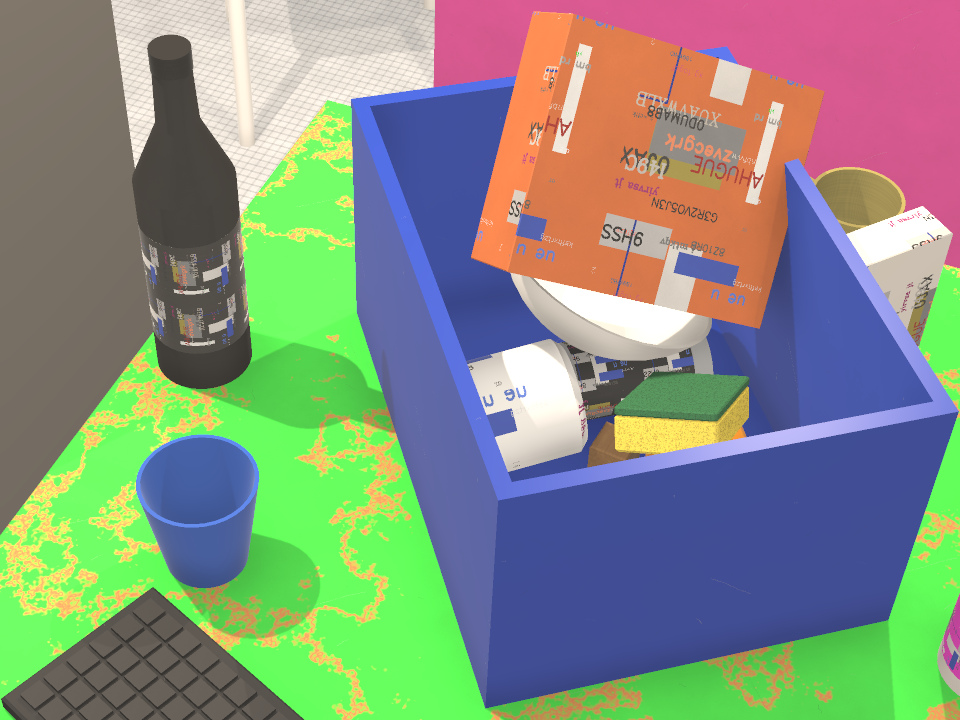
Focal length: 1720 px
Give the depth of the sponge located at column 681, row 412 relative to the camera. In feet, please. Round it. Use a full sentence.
The distance from the camera to the sponge located at column 681, row 412 comes out to 4 feet.
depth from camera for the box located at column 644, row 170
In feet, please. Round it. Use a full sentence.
The depth of the box located at column 644, row 170 is 4 feet.
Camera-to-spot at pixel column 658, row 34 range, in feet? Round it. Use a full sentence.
The scene depth at the spot at pixel column 658, row 34 is 6 feet.
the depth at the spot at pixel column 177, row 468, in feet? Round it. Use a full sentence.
In this image, the depth of the spot at pixel column 177, row 468 is roughly 4 feet.
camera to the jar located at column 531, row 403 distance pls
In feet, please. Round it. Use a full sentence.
The scene depth at the jar located at column 531, row 403 is 4 feet.
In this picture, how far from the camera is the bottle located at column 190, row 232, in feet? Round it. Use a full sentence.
The distance between the lens and the bottle located at column 190, row 232 is 4 feet.
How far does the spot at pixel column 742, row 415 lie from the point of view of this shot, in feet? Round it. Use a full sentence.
In camera coordinates, the spot at pixel column 742, row 415 has a depth of 4 feet.
